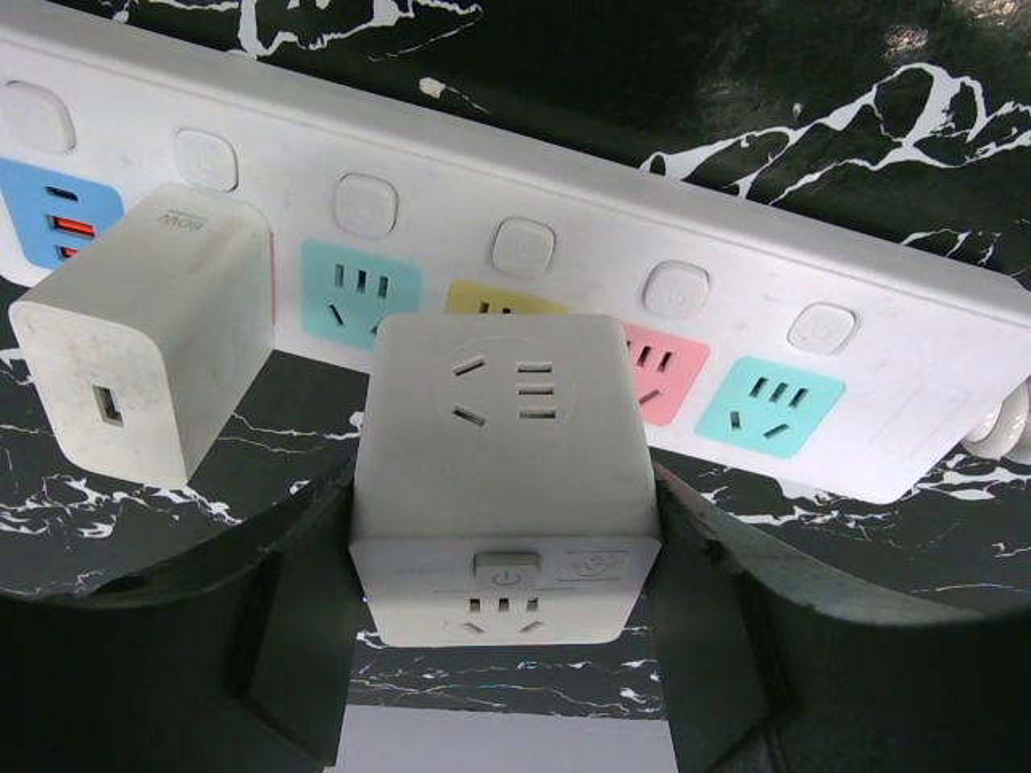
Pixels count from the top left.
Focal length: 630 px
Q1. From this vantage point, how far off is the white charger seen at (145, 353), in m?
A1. 0.128 m.

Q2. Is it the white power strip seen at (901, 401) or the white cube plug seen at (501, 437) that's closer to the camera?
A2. The closer one is the white cube plug.

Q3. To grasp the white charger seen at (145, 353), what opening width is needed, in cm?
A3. 6.7 cm wide.

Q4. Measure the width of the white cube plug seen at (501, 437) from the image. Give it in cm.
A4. About 5.7 cm across.

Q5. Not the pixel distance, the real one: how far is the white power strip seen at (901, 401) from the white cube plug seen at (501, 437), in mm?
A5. Estimated: 127 mm.

